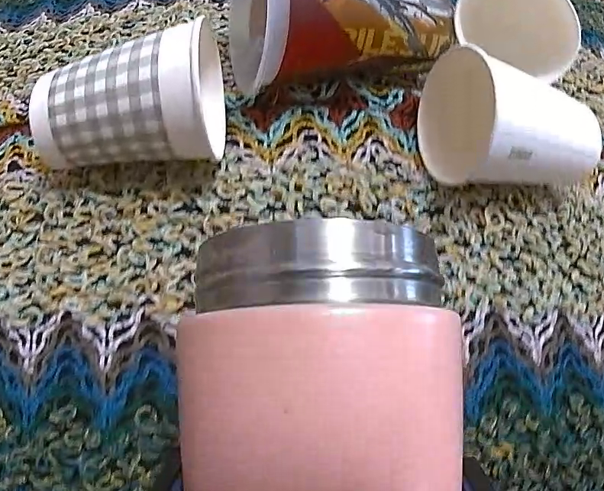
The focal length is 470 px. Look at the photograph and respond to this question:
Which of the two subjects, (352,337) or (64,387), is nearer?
(352,337)

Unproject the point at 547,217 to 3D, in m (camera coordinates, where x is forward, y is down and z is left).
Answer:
(0.242, -0.022, -0.138)

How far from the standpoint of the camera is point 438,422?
0.080m

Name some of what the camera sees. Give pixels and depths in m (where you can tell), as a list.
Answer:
- pink steel cup (321, 484): 0.070 m
- brown-sleeved cup (363, 20): 0.217 m
- clear lid (260, 17)
- grey checked paper cup (127, 98): 0.183 m
- white paper cup (505, 121): 0.189 m

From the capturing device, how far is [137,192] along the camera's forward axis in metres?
0.225

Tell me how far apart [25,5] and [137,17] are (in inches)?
4.70

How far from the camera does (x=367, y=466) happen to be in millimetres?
72

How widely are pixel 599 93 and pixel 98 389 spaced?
1.306 feet

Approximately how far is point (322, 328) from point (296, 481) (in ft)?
0.085

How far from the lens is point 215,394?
7.9cm

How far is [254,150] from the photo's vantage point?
0.242m

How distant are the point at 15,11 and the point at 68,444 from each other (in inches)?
13.51

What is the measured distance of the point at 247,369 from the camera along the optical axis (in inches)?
2.99

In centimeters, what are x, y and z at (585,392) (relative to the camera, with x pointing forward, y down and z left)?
(19.8, 6.8, -14.4)

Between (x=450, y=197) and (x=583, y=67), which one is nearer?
(x=450, y=197)

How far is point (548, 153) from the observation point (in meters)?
0.207

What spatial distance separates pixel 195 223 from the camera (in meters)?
0.216

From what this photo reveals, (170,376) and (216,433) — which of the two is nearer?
(216,433)
